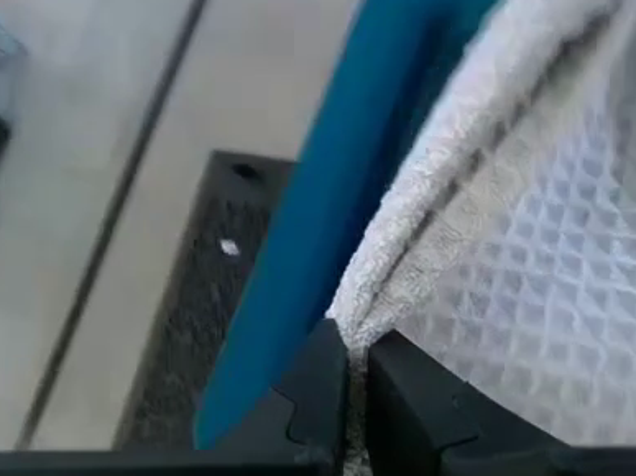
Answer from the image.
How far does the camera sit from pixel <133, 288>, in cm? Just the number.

161.1

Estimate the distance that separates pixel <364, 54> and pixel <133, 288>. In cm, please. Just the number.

149.5

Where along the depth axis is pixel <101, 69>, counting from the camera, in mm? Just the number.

2022

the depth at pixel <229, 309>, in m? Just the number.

0.661

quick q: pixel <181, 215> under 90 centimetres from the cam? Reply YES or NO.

NO

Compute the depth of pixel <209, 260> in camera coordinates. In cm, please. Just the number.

69.8

